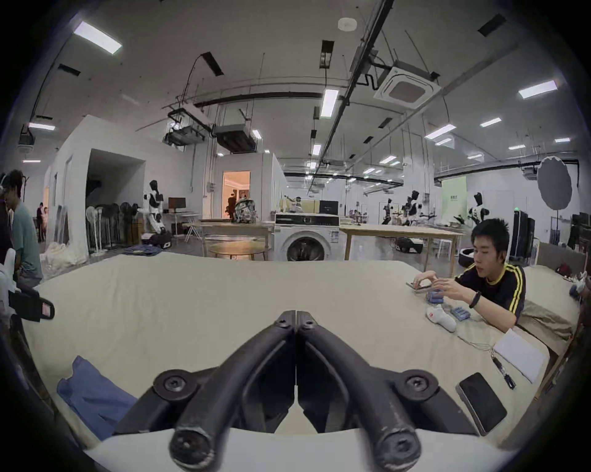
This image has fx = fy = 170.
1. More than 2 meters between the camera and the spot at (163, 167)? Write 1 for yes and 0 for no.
1
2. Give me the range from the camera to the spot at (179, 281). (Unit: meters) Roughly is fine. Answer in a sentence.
The camera's distance to the spot at (179, 281) comes out to 0.7 meters.
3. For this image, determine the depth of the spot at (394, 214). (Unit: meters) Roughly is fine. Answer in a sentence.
Seen from the camera, the spot at (394, 214) lies at a depth of 5.8 meters.
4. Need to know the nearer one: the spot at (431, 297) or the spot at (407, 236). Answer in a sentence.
Of the spot at (431, 297) and the spot at (407, 236), the one in front from the camera's view is the spot at (431, 297).
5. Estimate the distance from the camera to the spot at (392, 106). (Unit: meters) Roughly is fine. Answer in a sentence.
Along the camera's viewing axis, the spot at (392, 106) is 4.3 meters out.
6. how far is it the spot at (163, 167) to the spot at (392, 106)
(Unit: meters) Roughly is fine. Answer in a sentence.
The spot at (163, 167) and the spot at (392, 106) sit about 7.9 meters from each other.
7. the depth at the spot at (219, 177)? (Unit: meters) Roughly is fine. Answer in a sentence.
The image puts the spot at (219, 177) at a depth of 6.2 meters.
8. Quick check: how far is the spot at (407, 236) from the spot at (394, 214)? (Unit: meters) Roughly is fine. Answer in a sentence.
The segment joining the spot at (407, 236) and the spot at (394, 214) has a length of 4.9 meters.
